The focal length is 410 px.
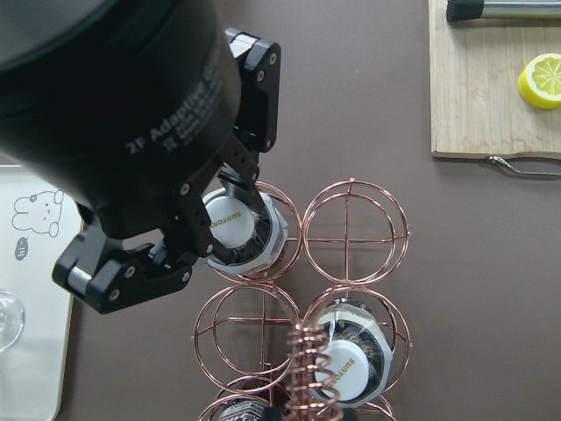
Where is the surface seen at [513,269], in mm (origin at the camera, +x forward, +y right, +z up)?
(442, 252, -62)

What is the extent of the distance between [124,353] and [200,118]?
403mm

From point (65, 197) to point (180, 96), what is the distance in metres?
0.452

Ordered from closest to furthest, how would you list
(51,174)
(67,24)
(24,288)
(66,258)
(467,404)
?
(67,24) → (51,174) → (66,258) → (467,404) → (24,288)

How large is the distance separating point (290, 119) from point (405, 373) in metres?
0.317

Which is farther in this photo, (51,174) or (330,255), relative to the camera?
(330,255)

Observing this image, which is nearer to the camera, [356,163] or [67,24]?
[67,24]

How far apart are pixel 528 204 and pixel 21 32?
0.496m

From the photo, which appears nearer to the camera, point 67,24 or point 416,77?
point 67,24

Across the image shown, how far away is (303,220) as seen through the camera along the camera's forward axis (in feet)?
1.536

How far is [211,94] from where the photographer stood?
0.435 feet

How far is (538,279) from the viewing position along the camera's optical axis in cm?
43.7

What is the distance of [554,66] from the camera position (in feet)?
1.505

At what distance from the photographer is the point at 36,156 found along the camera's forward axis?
0.376ft

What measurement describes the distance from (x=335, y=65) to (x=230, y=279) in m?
0.298

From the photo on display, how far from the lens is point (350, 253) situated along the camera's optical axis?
0.461 meters

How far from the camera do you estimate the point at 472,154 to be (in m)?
0.465

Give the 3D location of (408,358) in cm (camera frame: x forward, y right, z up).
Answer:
(43.0, 13.4, -15.3)

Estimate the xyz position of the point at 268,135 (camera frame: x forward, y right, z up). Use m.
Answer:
(0.230, -0.007, 0.044)

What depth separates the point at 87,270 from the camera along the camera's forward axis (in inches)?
6.73

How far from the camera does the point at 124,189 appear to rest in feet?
0.441

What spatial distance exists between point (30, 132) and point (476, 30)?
53.8 centimetres

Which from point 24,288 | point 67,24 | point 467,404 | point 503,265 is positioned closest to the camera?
point 67,24
